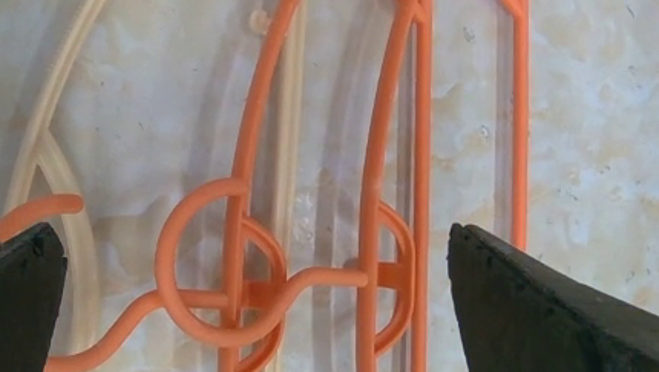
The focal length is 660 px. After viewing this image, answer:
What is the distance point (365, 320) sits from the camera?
10.70 inches

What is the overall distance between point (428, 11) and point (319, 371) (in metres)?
0.17

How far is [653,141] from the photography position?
0.37 metres

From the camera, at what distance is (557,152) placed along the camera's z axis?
34.3 cm

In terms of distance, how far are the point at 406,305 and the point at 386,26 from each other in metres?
0.12

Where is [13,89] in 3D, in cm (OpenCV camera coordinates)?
(-11.7, -3.6, 23.2)

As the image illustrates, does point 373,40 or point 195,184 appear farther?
point 373,40

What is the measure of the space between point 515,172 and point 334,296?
0.11 m

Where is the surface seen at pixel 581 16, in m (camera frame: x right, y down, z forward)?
(0.128, -0.088, 0.351)

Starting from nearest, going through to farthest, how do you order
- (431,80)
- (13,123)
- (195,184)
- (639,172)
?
(13,123), (195,184), (431,80), (639,172)

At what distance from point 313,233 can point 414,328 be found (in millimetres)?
63

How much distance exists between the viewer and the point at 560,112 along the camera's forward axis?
13.54 inches

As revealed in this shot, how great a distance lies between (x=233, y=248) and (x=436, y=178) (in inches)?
4.35

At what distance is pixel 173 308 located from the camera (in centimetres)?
22.0

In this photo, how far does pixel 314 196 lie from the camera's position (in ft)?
0.94

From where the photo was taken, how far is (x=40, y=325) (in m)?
0.13

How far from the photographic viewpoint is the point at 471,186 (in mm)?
320

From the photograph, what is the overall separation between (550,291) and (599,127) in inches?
10.74

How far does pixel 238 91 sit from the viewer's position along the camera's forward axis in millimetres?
270

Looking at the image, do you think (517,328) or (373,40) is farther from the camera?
(373,40)

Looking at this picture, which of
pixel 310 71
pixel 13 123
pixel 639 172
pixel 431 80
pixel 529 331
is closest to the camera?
pixel 529 331

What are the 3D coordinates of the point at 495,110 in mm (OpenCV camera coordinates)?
(78, -36, 327)
